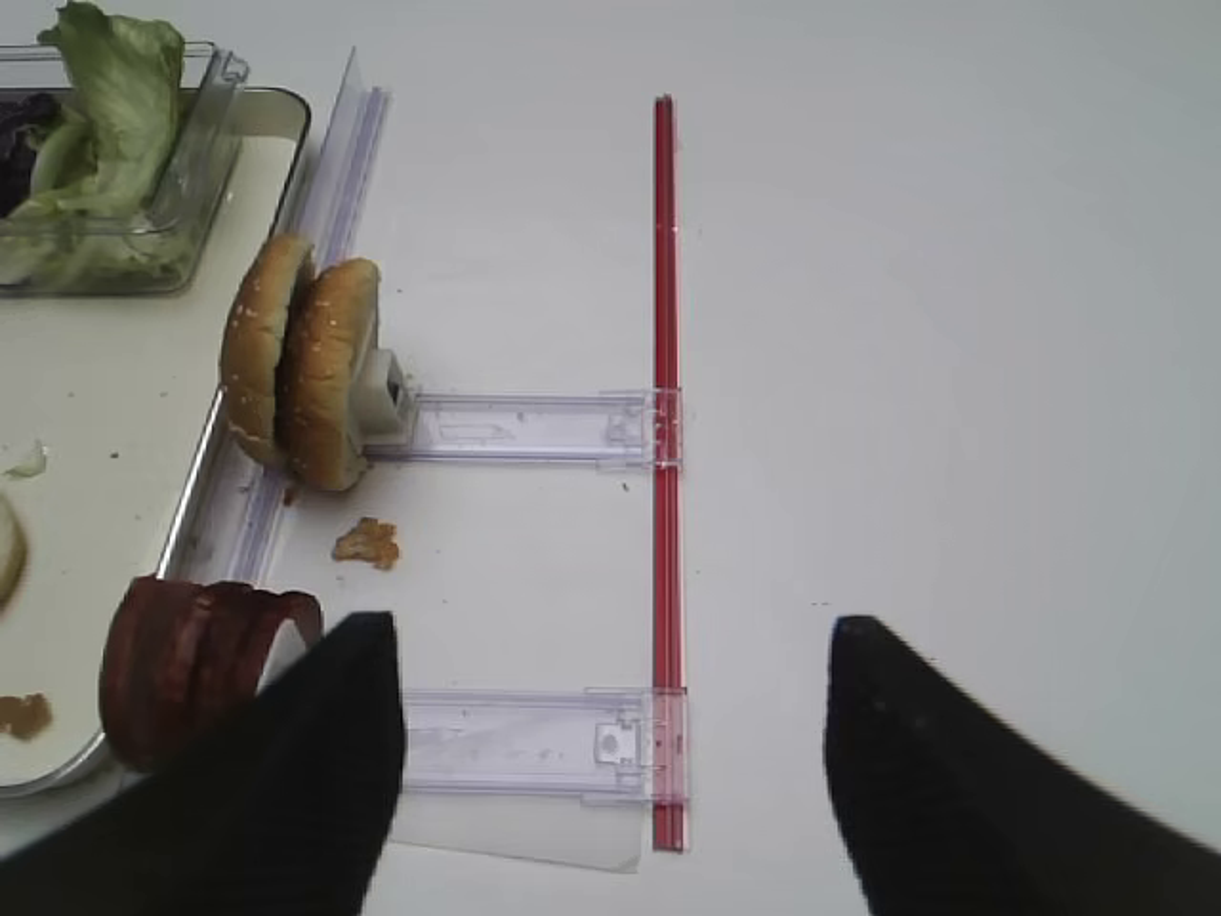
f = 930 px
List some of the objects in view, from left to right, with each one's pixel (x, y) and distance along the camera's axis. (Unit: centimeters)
1. brown crumb: [21, 718], 33.0 cm
2. green lettuce: [109, 149], 44.5 cm
3. metal tray: [121, 399], 41.1 cm
4. clear plastic container: [157, 249], 42.9 cm
5. brown crumb: [371, 541], 37.1 cm
6. clear plastic rail: [622, 745], 32.5 cm
7. red stick: [668, 638], 34.8 cm

